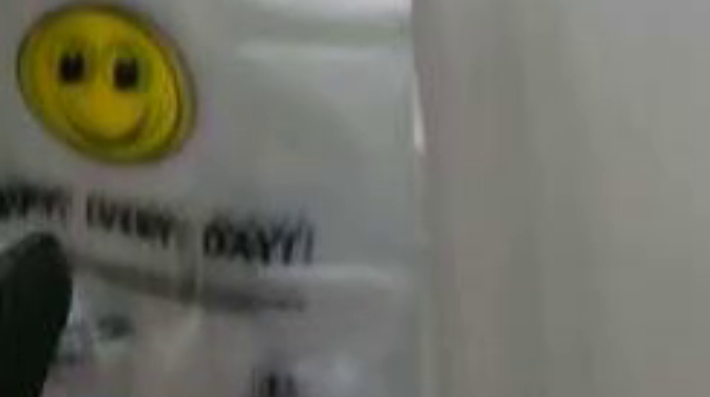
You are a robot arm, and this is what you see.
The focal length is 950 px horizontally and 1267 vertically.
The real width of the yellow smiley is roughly 4 in.
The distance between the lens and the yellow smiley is 19 in.
